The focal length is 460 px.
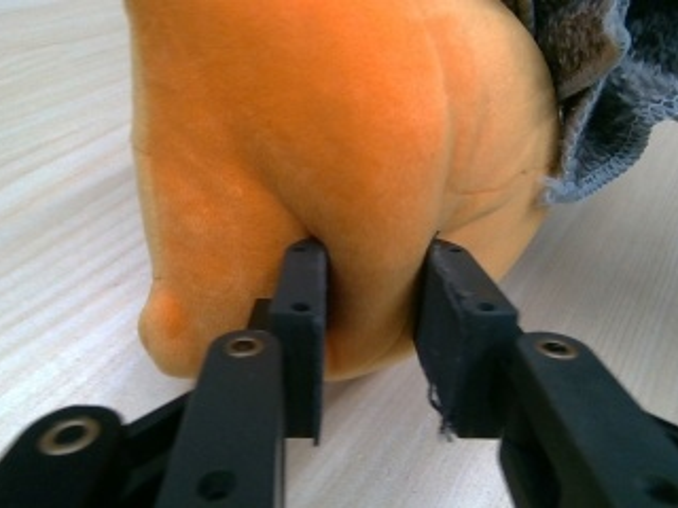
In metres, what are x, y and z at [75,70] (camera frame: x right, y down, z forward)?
(-0.130, -0.090, 0.222)

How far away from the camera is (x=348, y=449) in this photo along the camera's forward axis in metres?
0.139

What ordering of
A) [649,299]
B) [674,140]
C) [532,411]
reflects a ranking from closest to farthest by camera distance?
[532,411] < [649,299] < [674,140]

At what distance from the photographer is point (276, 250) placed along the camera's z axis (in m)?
0.096

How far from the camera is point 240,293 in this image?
9.8 centimetres

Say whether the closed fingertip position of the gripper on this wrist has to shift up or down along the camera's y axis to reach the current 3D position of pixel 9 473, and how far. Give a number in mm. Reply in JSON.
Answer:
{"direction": "down", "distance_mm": 17}

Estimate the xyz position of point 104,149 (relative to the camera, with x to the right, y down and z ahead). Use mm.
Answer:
(-100, -45, 195)

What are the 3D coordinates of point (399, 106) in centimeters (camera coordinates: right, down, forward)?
(1.0, -2.5, 8.0)

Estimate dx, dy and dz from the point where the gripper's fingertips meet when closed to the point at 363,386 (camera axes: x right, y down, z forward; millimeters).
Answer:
(0, 36, 39)

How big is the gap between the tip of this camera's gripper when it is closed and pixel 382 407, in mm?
55

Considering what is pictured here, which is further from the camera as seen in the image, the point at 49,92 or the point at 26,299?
the point at 49,92

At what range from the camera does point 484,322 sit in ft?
0.237

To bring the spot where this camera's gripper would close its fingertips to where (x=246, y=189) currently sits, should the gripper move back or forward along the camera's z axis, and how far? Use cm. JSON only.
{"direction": "back", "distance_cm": 2.3}

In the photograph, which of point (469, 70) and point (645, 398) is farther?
point (645, 398)

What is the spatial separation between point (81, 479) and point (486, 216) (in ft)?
0.296

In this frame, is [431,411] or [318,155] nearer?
[318,155]

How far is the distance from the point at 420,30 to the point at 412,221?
0.034 m

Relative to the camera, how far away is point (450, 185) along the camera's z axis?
95mm

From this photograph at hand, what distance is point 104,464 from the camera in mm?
52

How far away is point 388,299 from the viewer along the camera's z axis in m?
0.095

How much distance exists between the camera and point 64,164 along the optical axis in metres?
0.185

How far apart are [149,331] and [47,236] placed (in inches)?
3.54

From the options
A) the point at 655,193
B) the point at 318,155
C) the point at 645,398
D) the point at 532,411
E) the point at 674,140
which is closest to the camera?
the point at 532,411

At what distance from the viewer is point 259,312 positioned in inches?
3.37

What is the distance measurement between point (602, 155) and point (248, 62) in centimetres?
10.1

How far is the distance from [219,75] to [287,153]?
18mm
